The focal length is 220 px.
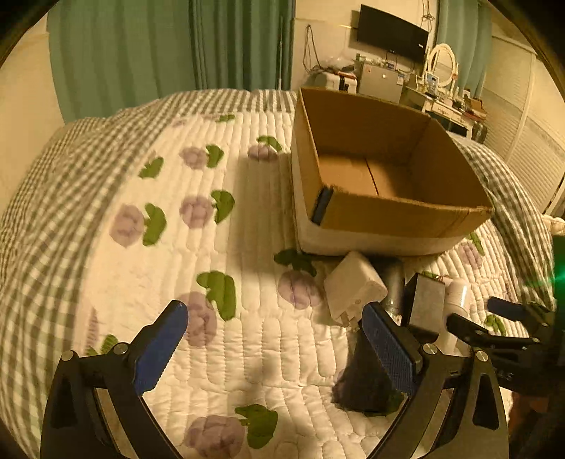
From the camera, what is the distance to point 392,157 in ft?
1.02

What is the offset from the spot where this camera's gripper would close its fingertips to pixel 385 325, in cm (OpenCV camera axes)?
(4.9, 0.2, -5.0)

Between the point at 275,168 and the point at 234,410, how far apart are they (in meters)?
0.28

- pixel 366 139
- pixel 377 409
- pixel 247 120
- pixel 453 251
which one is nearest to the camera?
pixel 377 409

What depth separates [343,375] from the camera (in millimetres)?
147

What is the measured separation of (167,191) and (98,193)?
0.09 m

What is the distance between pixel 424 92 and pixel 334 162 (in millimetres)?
1993

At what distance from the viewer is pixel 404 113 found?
23.3cm

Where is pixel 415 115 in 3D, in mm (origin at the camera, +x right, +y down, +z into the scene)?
(211, -187, 232)

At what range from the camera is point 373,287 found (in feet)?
0.52

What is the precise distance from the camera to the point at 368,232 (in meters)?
0.17

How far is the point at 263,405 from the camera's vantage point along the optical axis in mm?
130

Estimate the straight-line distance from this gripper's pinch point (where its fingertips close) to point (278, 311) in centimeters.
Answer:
5.2

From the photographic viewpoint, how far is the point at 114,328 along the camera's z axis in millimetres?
121

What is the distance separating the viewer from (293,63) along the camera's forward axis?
1.49m

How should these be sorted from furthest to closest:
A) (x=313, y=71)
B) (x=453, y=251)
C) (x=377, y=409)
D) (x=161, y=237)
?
(x=313, y=71) > (x=453, y=251) > (x=161, y=237) > (x=377, y=409)

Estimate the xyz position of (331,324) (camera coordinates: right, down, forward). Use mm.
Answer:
(50, 72, 175)

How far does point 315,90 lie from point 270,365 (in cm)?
30.0

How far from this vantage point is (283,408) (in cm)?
12.6

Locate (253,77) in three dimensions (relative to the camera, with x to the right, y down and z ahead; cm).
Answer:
(-19.6, -155.2, 162.3)

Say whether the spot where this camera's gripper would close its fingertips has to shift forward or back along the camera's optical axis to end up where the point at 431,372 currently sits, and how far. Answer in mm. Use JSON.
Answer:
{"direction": "back", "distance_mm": 81}

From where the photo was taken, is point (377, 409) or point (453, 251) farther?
point (453, 251)

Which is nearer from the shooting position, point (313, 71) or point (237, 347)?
point (237, 347)

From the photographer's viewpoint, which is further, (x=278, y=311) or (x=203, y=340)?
(x=278, y=311)

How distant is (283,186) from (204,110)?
268mm

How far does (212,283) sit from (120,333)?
0.09 m

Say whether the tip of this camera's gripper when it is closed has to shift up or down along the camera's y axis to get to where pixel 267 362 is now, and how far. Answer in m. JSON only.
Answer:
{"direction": "down", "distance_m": 0.061}
